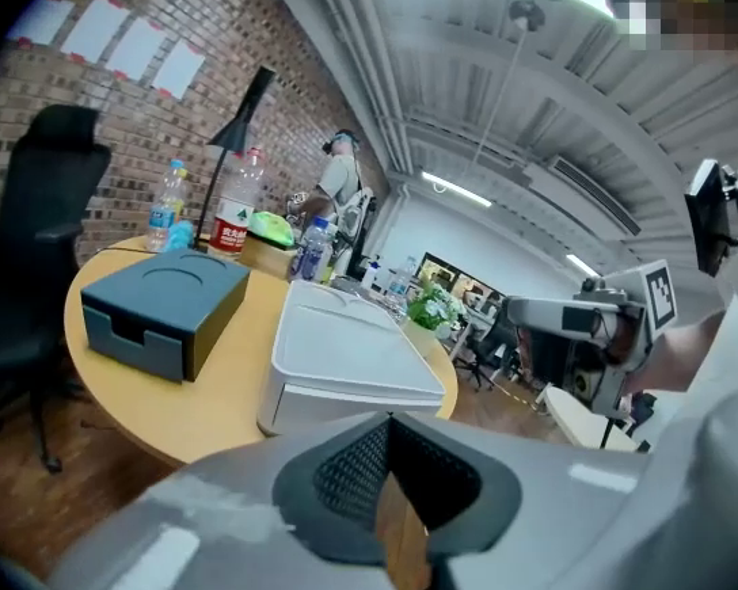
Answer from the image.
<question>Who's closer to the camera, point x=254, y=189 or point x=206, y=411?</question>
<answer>That's point x=206, y=411.</answer>
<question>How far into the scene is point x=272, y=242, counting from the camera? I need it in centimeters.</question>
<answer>About 56.3 cm from the camera.</answer>
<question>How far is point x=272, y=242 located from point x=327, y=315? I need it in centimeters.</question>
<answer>Approximately 40.2 cm.</answer>
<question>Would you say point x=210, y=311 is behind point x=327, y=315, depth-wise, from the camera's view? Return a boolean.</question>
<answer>False</answer>
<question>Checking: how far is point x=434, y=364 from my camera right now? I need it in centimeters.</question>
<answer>About 49.0 cm from the camera.</answer>
